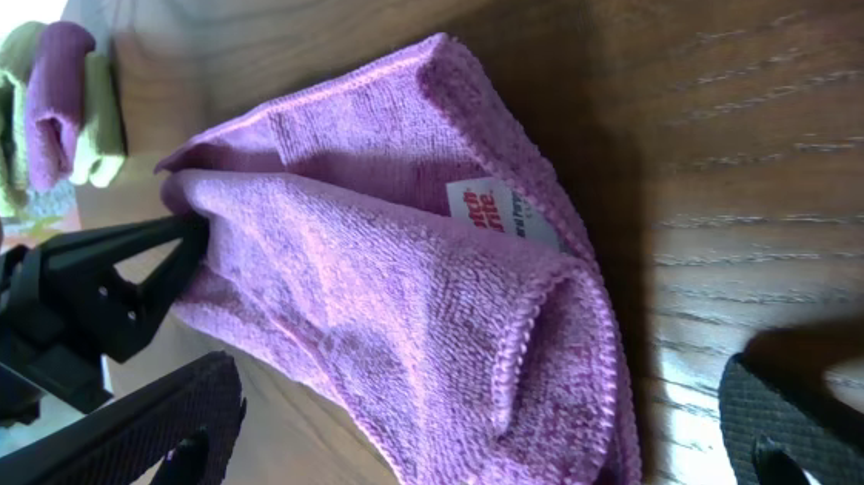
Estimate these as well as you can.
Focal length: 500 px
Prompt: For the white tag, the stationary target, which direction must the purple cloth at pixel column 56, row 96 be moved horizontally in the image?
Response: Right

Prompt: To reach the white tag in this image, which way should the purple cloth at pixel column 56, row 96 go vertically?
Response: Down

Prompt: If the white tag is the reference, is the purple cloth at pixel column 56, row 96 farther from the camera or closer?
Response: Farther

